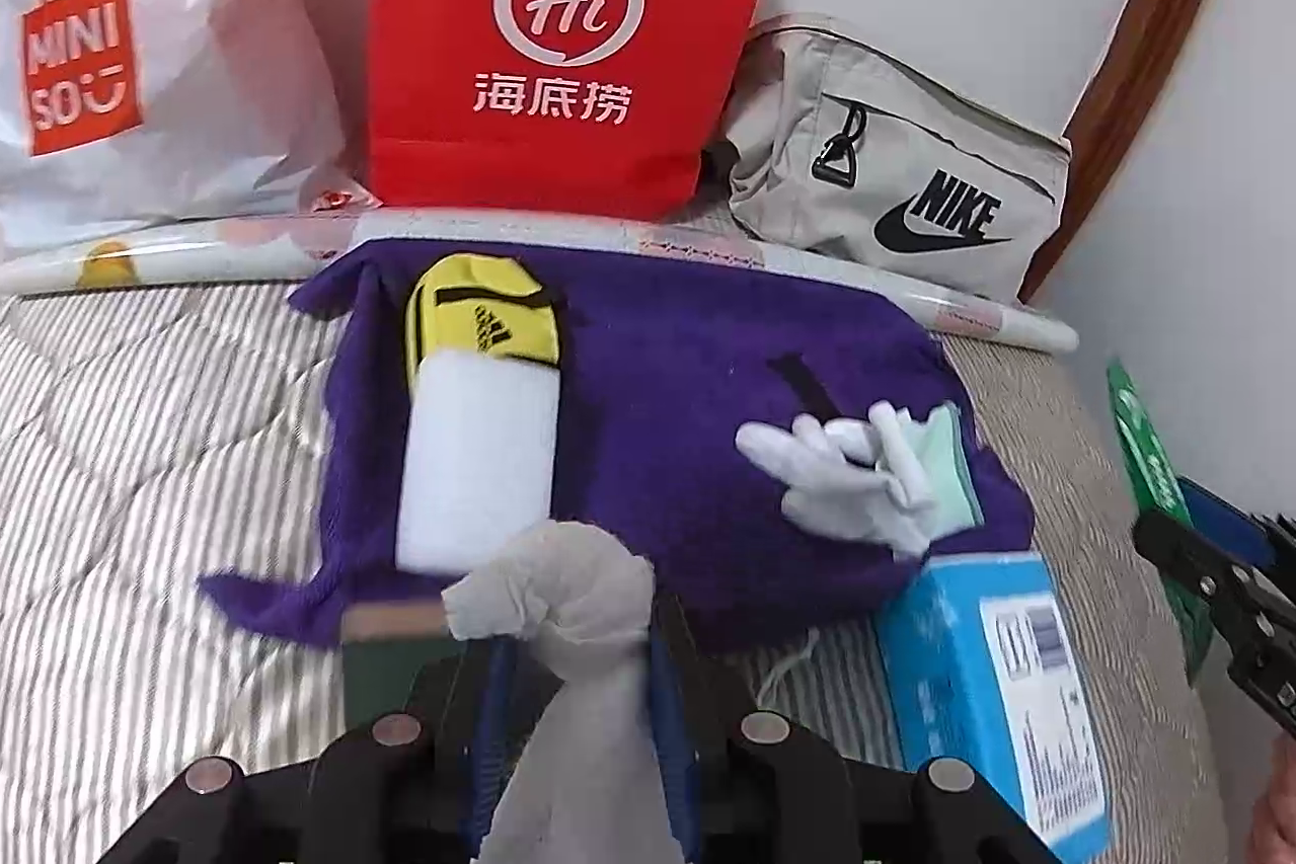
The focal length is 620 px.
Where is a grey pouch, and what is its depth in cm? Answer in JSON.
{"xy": [853, 154], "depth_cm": 36.9}
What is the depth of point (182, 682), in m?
0.20
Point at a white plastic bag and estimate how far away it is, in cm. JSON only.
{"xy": [150, 72], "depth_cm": 21.2}
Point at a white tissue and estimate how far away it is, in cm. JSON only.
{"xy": [482, 433], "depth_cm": 22.3}
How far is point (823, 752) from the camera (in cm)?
7.0
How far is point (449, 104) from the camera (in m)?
0.33
